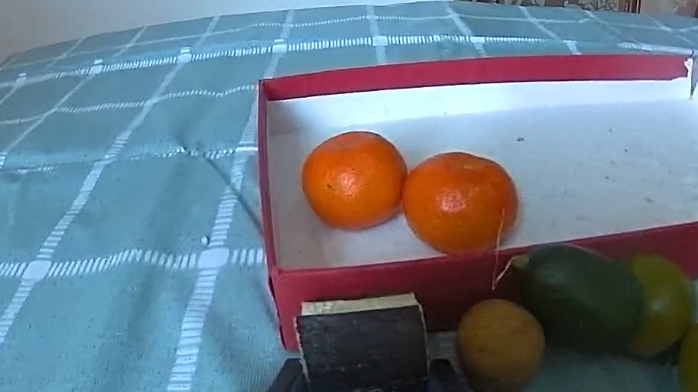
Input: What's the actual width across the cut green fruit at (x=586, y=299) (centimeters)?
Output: 2.9 centimeters
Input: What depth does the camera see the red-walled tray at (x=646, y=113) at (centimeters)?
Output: 34.6 centimeters
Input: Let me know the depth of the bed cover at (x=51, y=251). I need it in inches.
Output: 9.5 inches
